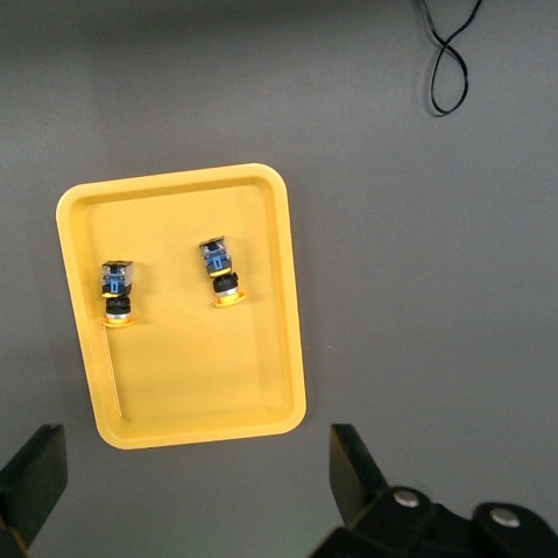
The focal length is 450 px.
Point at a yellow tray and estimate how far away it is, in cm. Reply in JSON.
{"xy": [198, 373], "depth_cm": 58.3}
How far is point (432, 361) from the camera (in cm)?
57.5
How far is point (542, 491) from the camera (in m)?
0.611
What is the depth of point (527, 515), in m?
0.096
